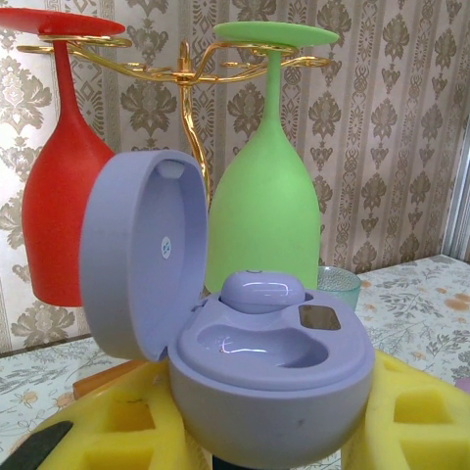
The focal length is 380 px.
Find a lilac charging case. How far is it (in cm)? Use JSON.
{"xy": [278, 403], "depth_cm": 5.6}
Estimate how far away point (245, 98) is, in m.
0.54
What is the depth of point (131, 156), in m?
0.06
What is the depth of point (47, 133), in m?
0.42
